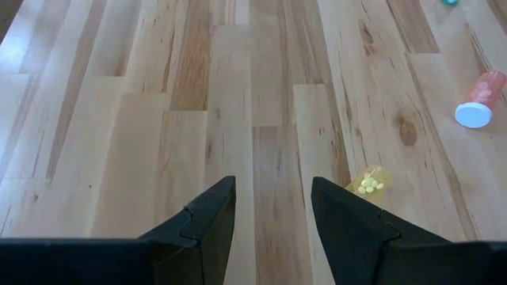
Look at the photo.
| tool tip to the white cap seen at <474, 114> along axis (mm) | 141 |
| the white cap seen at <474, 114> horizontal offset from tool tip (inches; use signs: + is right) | +7.8 |
